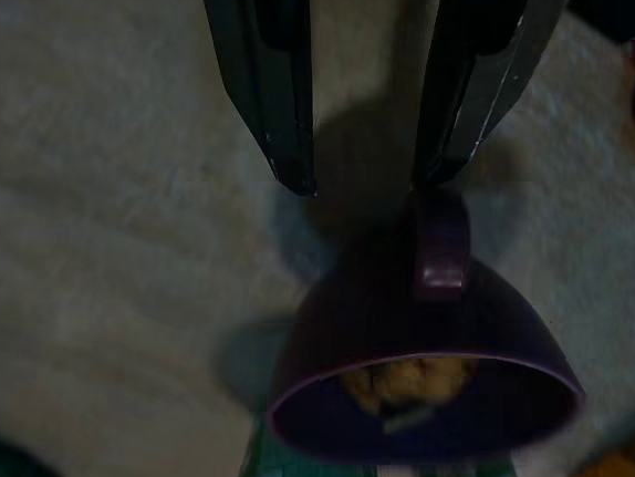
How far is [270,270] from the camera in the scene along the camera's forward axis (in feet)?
0.590

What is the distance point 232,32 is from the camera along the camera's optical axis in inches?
2.62

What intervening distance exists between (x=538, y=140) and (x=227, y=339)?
155mm

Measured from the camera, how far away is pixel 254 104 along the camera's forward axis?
0.078 metres

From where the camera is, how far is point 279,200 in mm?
157

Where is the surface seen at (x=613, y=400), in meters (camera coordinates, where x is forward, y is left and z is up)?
(0.245, -0.168, -0.092)

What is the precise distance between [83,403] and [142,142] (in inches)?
7.29

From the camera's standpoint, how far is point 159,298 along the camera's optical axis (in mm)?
193

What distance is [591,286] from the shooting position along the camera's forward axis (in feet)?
0.612

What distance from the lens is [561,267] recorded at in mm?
180

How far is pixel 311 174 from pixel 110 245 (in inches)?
4.06

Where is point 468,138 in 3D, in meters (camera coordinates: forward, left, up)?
(0.084, -0.029, 0.019)

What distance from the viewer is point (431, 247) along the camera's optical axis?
103 mm

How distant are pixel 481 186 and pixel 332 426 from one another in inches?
4.43

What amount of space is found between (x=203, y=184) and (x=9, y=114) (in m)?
0.061

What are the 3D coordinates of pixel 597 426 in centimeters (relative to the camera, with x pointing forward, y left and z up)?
(26.1, -17.0, -11.4)

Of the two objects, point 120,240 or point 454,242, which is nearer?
point 454,242

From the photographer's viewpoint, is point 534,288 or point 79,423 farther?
point 79,423

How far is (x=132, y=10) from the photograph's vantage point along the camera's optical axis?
0.114 m

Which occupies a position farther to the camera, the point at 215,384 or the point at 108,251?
the point at 215,384

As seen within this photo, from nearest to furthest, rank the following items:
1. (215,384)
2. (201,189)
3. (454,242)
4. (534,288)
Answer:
1. (454,242)
2. (201,189)
3. (534,288)
4. (215,384)

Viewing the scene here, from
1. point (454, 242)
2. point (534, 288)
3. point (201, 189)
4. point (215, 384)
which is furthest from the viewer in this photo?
point (215, 384)

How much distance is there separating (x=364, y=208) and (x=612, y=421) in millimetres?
222
